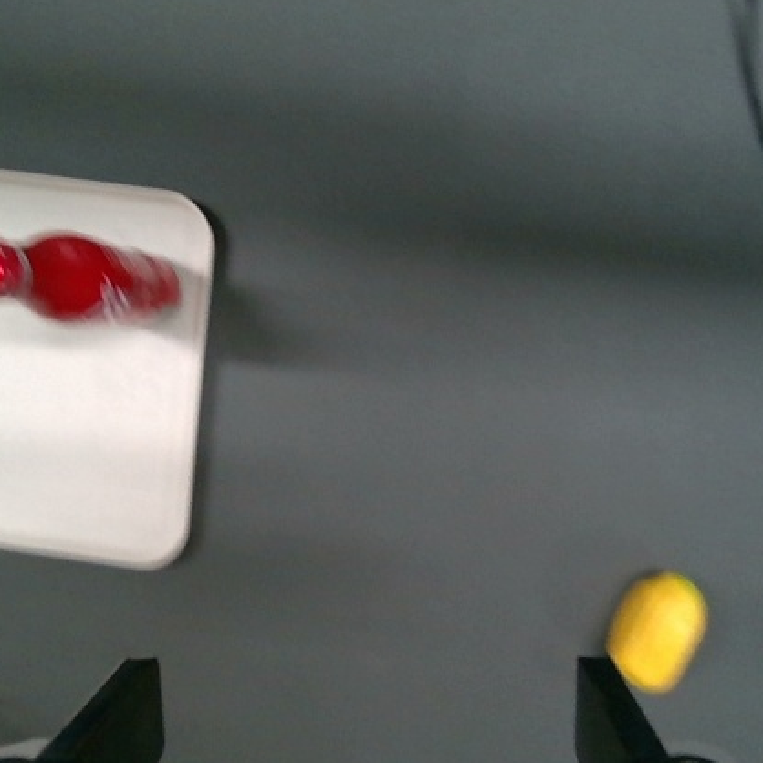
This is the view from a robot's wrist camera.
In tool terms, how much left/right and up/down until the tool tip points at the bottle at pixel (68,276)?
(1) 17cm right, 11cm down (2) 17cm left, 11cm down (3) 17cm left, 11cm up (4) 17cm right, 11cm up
3
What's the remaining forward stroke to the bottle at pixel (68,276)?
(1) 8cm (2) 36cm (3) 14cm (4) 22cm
4
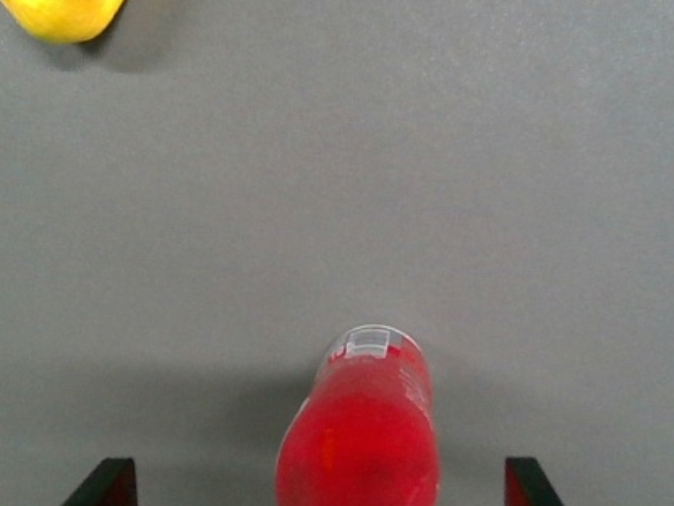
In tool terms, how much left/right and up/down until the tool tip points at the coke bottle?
1cm right, 0cm down
